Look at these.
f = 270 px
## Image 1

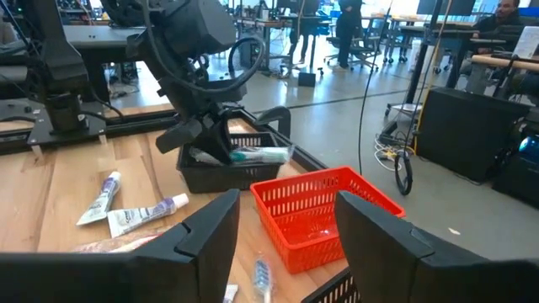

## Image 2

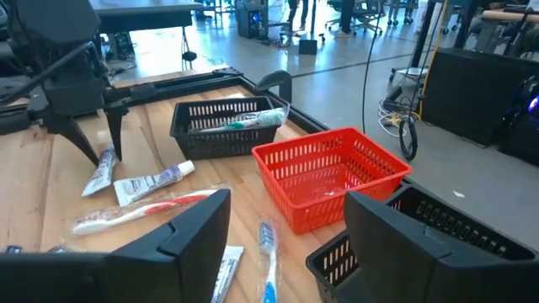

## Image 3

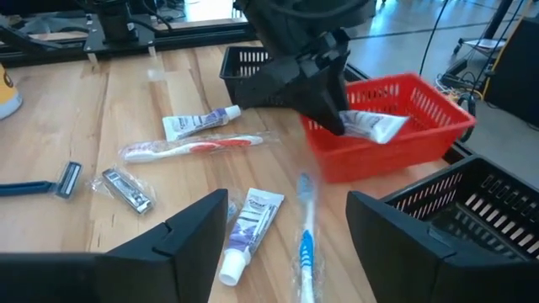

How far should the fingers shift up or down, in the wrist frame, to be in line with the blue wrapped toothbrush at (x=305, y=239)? 9.5 cm down
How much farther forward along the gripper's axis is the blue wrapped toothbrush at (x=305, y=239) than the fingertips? 9.5 cm
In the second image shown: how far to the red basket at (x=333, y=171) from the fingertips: 28.1 cm
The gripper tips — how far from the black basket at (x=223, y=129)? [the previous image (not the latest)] 31.5 cm
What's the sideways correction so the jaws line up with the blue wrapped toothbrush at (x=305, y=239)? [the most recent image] 2.1 cm right
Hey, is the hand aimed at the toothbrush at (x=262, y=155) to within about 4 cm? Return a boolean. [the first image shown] false
